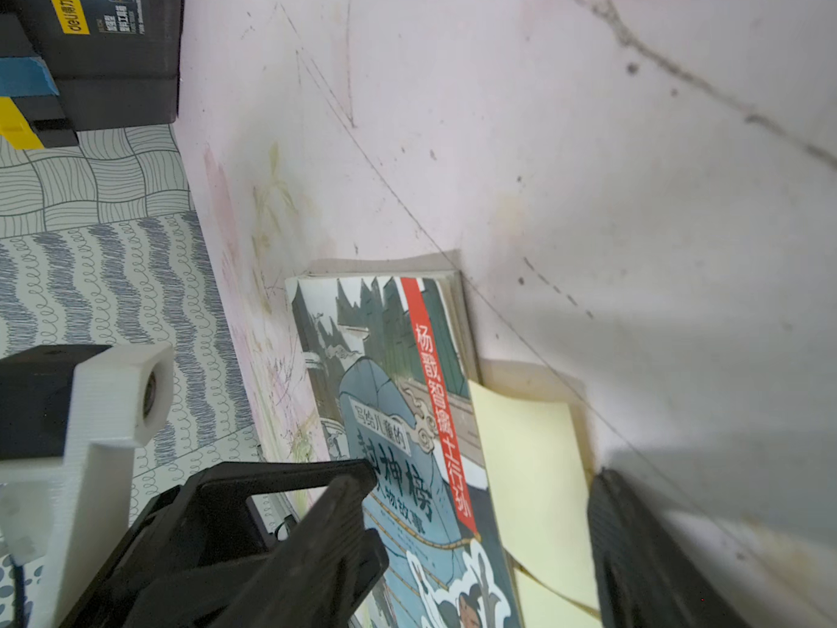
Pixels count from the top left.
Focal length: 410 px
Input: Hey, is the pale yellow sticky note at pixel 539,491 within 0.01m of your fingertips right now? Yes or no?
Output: No
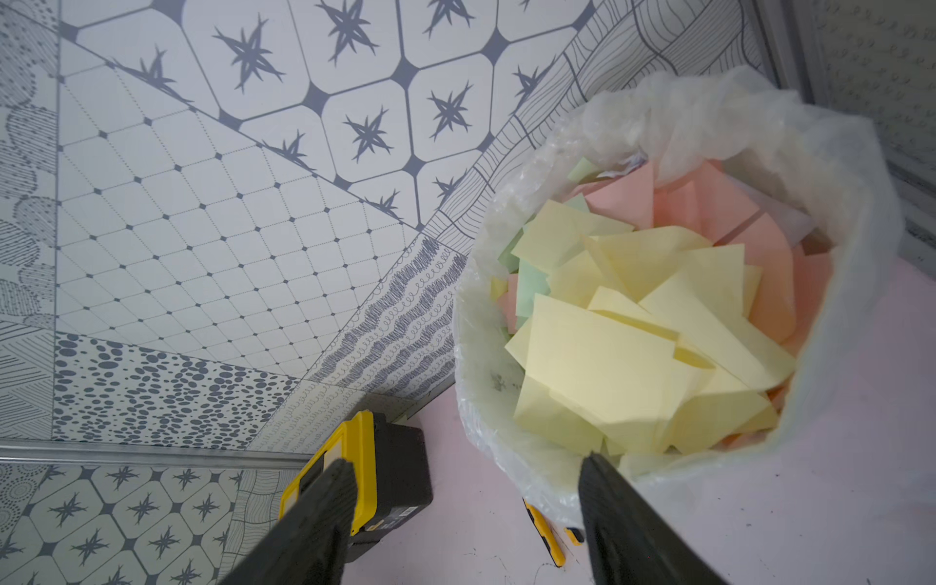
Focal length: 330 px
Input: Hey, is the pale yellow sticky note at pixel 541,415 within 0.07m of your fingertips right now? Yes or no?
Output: No
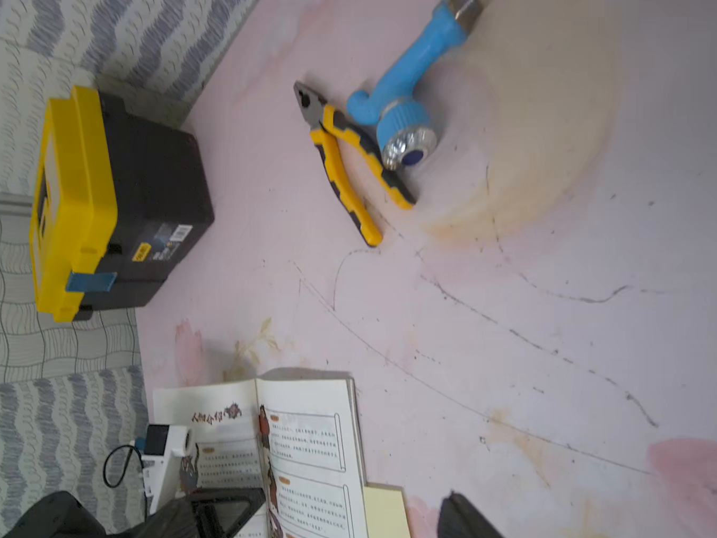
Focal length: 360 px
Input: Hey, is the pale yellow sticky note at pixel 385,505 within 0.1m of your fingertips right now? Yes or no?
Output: No
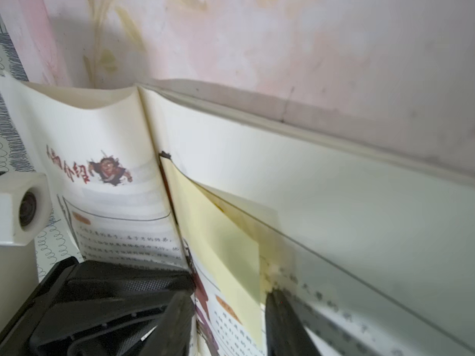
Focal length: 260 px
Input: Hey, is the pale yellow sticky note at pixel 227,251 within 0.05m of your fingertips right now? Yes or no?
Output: Yes
